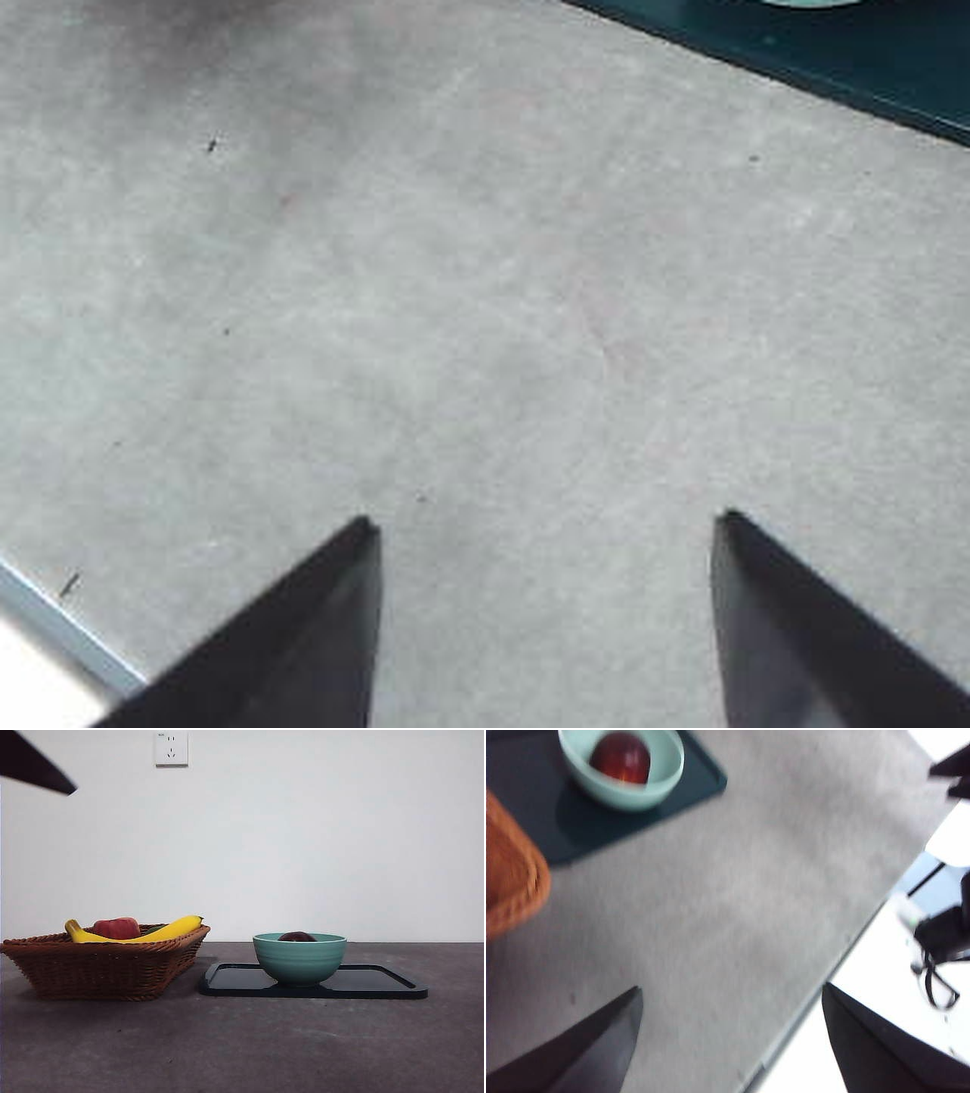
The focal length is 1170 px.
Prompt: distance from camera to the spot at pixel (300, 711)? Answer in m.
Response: Roughly 0.097 metres from the viewpoint.

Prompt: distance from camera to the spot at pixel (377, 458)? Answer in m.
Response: The camera is 0.359 metres from the spot at pixel (377, 458).

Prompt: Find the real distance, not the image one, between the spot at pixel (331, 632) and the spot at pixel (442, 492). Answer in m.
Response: Close to 0.245 metres.

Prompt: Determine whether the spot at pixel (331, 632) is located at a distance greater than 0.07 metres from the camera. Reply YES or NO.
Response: YES

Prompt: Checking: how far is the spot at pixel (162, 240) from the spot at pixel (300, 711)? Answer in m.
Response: Straight line: 0.346 metres.

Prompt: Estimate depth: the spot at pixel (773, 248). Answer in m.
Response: Estimated at 0.341 metres.

